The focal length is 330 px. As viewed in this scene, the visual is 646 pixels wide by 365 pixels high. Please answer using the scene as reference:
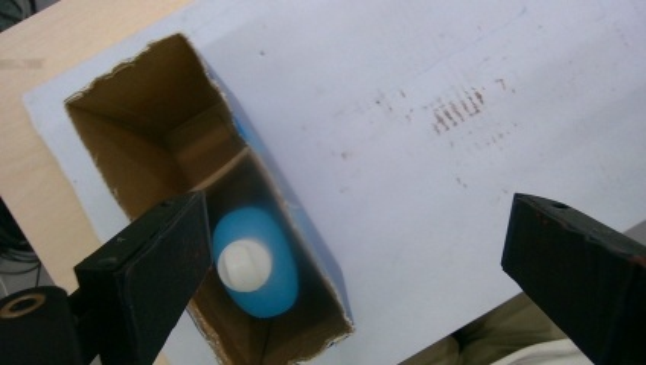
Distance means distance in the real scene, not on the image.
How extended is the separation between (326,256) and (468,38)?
0.319m

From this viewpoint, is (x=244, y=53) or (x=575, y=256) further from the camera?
(x=244, y=53)

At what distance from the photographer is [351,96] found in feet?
1.307

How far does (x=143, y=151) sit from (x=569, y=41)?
0.517m

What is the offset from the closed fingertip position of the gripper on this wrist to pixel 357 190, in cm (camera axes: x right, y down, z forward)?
(3.3, 0.3, 28.8)

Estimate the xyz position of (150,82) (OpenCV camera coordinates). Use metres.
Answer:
(-0.147, -0.086, 0.281)

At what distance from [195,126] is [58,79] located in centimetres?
16.8

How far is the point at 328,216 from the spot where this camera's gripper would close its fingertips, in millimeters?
288

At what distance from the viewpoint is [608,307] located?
6.5 centimetres

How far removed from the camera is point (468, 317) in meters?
0.411

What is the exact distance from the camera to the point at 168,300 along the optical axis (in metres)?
0.074

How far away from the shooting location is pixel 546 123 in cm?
41.3

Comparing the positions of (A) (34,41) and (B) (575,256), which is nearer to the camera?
(B) (575,256)

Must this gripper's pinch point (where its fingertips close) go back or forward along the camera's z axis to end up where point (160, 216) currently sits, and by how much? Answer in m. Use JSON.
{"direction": "back", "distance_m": 0.034}

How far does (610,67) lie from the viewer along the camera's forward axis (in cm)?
41.8

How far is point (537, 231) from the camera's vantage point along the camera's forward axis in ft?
0.271

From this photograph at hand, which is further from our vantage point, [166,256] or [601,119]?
[601,119]

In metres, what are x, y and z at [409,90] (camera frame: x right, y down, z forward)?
(0.107, -0.113, 0.402)

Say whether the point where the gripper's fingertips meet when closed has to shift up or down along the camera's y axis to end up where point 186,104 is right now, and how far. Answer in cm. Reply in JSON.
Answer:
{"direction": "up", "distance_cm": 9.0}

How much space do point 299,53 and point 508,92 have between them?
0.863ft

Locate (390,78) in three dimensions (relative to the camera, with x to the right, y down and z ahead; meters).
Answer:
(0.084, -0.127, 0.400)

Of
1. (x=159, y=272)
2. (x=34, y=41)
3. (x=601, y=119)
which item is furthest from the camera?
(x=601, y=119)

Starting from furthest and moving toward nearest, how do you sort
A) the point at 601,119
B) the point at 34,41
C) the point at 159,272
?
the point at 601,119 → the point at 34,41 → the point at 159,272

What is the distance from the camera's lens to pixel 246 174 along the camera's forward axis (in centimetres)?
38.8

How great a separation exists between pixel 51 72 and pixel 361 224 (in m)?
0.406

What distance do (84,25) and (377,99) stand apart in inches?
13.93

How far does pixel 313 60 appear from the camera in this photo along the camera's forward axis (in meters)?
0.396
